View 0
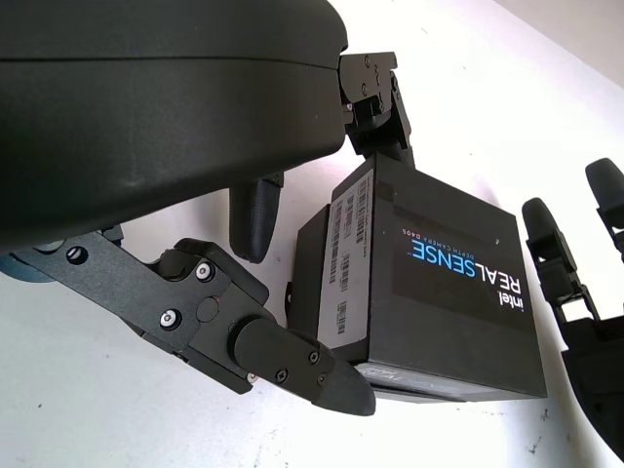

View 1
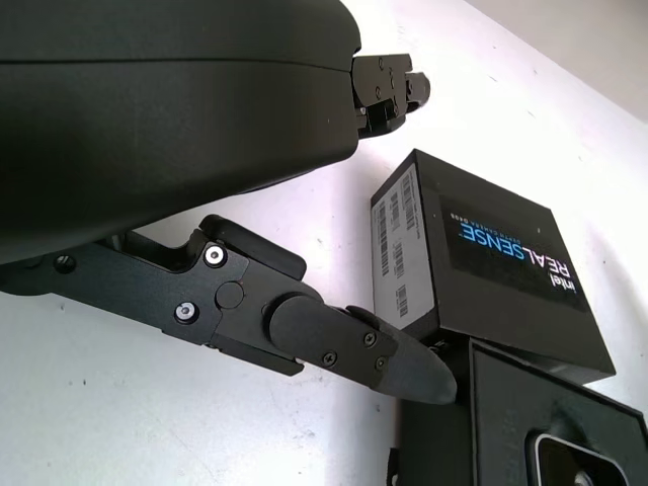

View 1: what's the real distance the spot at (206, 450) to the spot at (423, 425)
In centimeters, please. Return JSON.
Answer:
{"estimate_cm": 6.7}
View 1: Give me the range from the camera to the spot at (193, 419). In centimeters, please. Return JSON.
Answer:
{"estimate_cm": 11.4}
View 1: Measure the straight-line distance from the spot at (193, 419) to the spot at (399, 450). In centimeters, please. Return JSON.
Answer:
{"estimate_cm": 6.8}
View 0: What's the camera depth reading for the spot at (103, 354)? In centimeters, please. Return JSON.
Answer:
{"estimate_cm": 15.4}
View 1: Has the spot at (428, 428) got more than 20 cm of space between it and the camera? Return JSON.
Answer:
{"estimate": false}
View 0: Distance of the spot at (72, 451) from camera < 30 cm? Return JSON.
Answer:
{"estimate": true}
